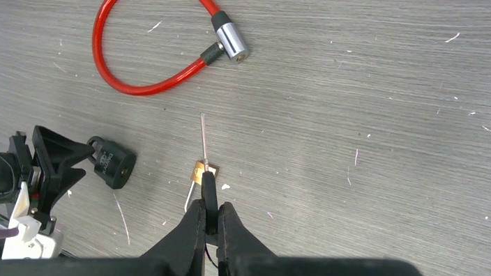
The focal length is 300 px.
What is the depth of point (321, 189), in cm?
33.1
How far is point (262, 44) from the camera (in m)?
0.352
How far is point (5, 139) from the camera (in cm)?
56.0
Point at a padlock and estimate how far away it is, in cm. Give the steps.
Location: (112, 161)
Edge pixels: (100, 176), (116, 143)
Size in the image = √((116 − 100)² + (176 − 143)²) = 37 px
Physical size ≈ 5.3 cm
Distance from the camera = focal length × physical size / size in the image = 300 × 5.3 / 37 = 43.0 cm
